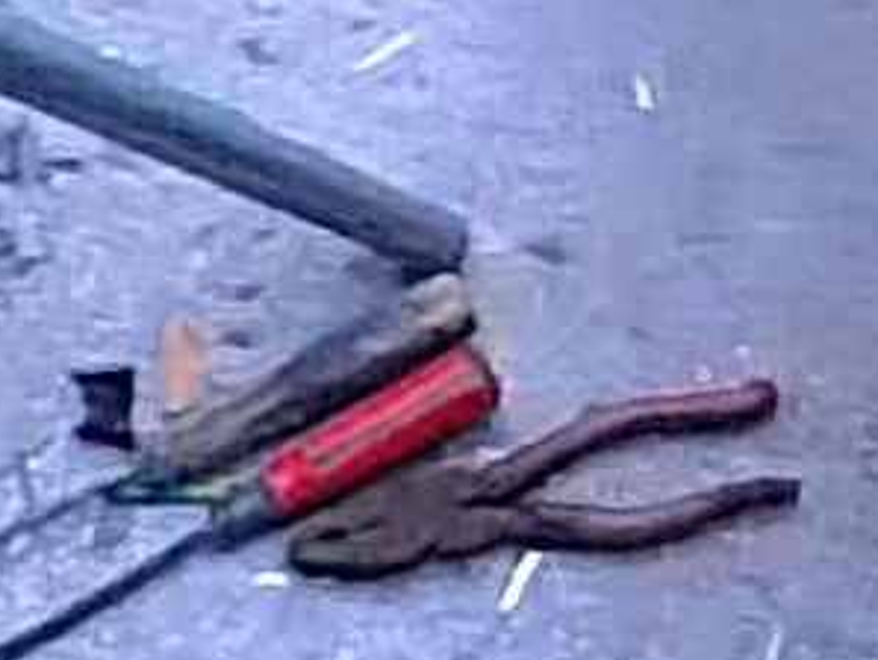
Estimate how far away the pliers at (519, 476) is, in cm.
79.8
